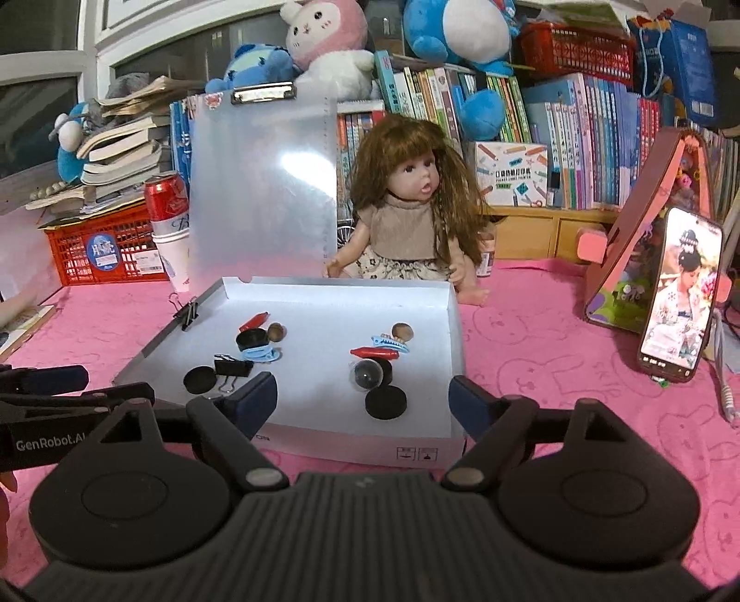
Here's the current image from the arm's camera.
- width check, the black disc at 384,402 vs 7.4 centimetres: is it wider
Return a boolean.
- false
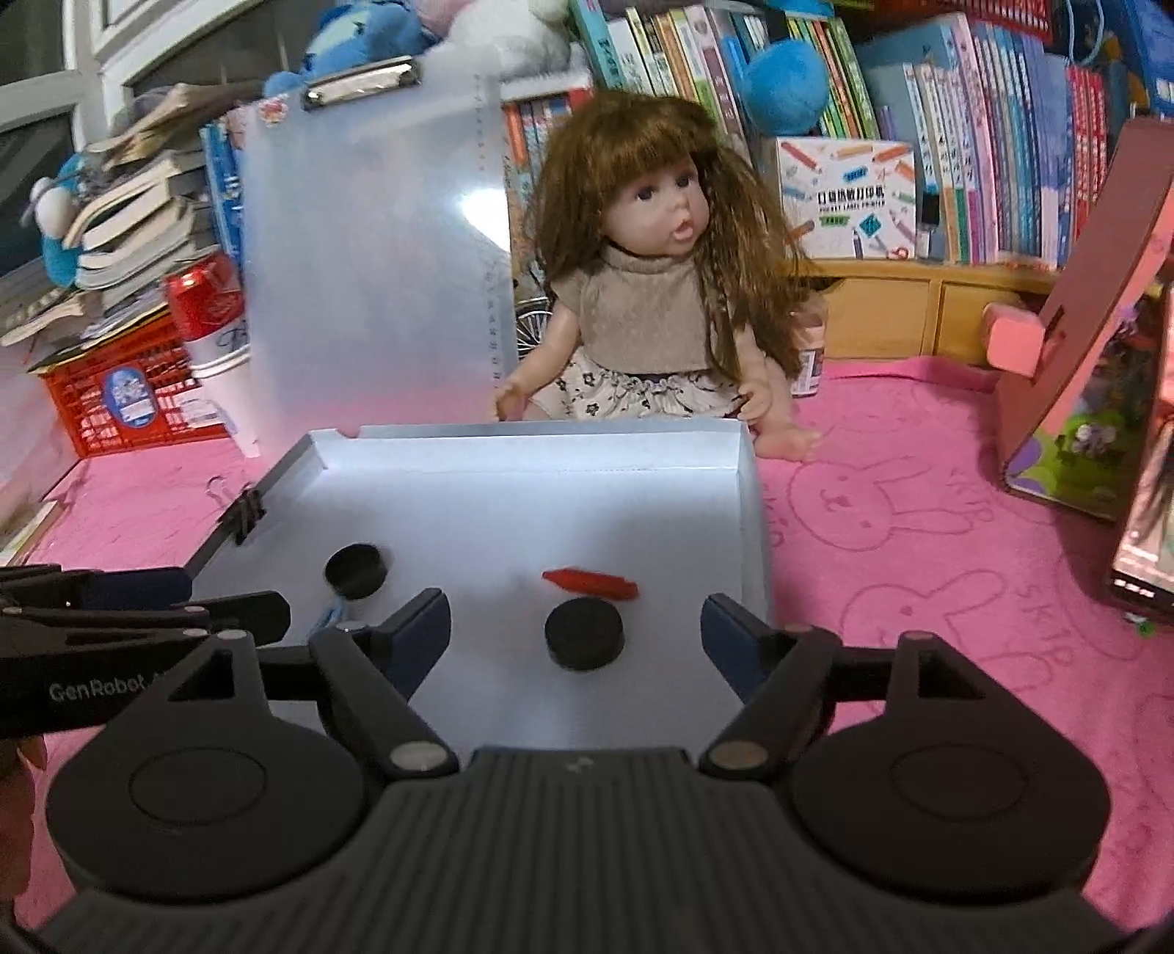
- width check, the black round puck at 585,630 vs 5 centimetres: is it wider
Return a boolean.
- false
